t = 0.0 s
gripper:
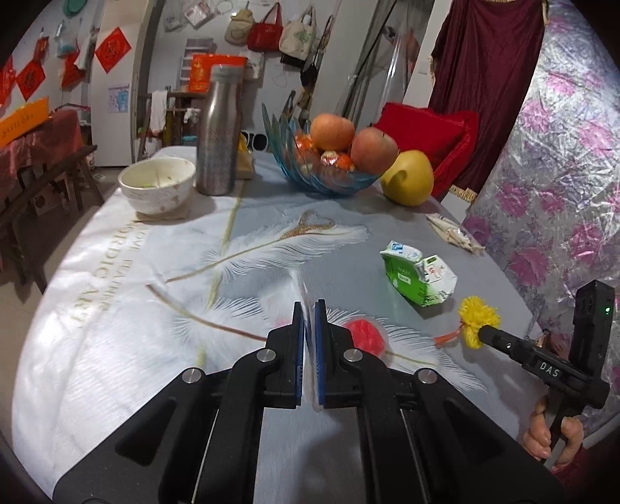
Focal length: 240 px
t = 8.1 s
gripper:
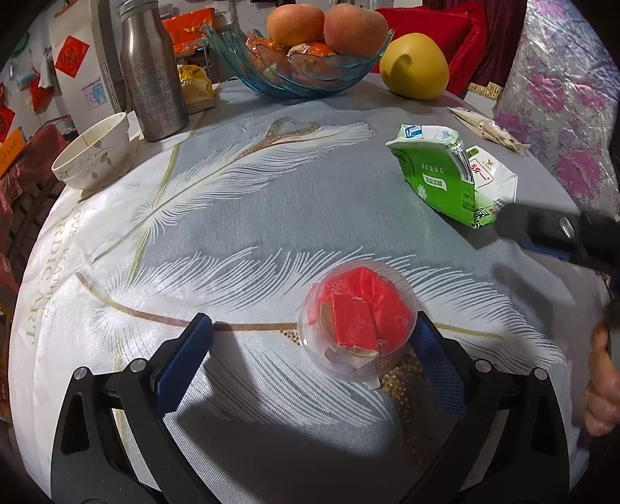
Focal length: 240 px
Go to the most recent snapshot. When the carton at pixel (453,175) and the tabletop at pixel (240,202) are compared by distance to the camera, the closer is the carton.
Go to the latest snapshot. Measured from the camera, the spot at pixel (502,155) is 9.4 inches away.
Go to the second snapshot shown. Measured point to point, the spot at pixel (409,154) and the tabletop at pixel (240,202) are 4.9 inches apart.
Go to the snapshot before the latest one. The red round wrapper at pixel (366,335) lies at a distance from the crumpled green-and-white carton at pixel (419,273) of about 3.7 inches.
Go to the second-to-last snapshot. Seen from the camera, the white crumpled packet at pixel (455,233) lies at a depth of 17.1 inches.
